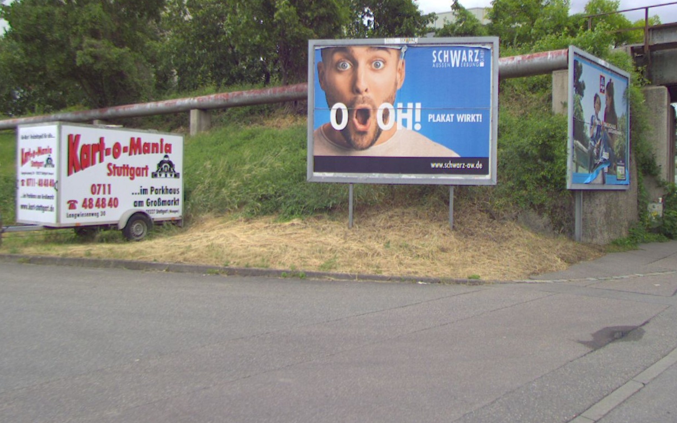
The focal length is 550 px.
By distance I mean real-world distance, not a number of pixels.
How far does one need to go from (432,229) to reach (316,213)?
8.57 ft

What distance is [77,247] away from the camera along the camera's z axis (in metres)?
10.1

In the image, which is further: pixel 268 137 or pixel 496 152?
pixel 268 137

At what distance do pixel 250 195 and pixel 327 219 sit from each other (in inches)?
87.5

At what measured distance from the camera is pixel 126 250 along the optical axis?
31.1 feet

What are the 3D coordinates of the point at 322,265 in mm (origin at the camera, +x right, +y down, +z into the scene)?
(-253, 819, 8740)

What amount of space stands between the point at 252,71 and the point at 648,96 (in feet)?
81.2

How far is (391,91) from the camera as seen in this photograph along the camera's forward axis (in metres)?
11.0

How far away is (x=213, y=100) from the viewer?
21044mm

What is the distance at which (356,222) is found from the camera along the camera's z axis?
1143cm

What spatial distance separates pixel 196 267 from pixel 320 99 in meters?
4.39

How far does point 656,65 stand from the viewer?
1661 cm

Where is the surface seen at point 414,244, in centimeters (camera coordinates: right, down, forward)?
(136, 57, 991)

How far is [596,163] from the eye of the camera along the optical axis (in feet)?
40.9

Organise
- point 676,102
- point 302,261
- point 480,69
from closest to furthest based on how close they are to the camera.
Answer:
point 302,261 → point 480,69 → point 676,102

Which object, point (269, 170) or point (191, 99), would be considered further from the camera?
point (191, 99)

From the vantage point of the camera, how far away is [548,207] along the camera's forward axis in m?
11.6

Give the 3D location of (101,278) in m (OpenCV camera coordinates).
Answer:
(-3.38, 0.91, 7.85)

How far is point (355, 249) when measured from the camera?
9532mm

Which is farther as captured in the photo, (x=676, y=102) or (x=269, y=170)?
(x=676, y=102)

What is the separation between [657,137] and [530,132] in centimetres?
658

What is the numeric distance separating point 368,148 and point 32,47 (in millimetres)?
21510

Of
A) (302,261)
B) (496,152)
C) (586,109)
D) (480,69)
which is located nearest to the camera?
(302,261)
